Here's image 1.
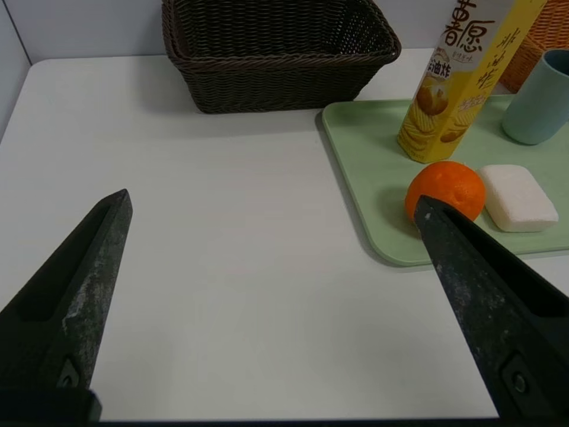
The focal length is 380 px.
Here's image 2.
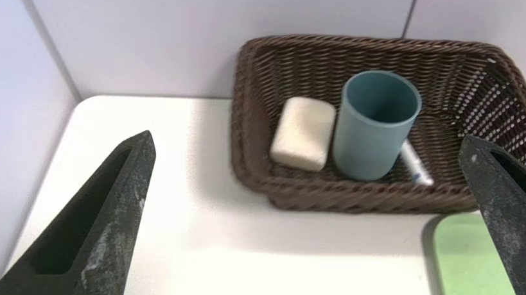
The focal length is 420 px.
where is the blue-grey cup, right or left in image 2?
Right
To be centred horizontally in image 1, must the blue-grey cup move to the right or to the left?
Left
